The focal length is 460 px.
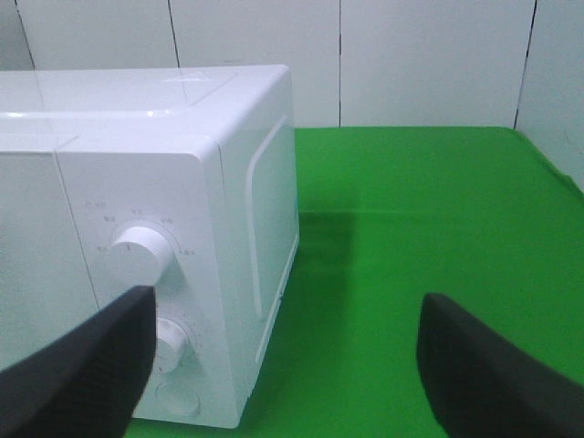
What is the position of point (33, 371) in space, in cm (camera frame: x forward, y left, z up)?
(7.4, 4.2, -2.7)

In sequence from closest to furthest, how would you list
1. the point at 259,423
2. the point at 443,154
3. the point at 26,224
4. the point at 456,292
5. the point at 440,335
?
the point at 440,335
the point at 26,224
the point at 259,423
the point at 456,292
the point at 443,154

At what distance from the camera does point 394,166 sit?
0.860 metres

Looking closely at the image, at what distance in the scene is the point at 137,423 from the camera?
38.4 centimetres

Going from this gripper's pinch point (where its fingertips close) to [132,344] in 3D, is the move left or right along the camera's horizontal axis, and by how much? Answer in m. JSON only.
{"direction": "left", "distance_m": 0.035}

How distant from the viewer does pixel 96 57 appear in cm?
101.2

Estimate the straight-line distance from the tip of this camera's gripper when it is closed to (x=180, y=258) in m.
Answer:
0.194

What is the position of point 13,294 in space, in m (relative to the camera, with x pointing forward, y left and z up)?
(0.340, 0.206, -0.068)

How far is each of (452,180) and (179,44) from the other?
62.8 centimetres

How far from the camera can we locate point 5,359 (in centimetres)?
37.4

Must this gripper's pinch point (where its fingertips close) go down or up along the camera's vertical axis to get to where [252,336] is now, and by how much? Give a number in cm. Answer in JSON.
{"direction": "down", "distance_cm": 8.4}

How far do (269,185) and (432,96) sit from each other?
0.682 metres

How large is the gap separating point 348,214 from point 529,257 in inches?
9.85

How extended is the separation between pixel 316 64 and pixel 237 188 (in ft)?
2.338

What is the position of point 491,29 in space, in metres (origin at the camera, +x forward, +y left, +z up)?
(0.915, -0.396, 0.344)

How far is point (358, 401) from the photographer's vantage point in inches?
15.59

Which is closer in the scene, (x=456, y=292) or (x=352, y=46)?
(x=456, y=292)

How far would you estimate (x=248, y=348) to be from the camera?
38.2 centimetres

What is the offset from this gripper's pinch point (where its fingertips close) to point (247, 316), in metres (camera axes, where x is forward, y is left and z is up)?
(0.260, 0.037, -0.063)

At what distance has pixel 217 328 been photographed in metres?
0.321

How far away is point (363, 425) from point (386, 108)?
766mm

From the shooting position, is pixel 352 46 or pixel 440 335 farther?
pixel 352 46

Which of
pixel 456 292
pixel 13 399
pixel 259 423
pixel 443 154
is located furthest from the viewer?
pixel 443 154

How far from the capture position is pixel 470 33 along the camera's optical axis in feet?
3.029

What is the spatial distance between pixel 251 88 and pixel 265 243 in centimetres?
14.1

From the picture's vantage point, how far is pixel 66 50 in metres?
1.013
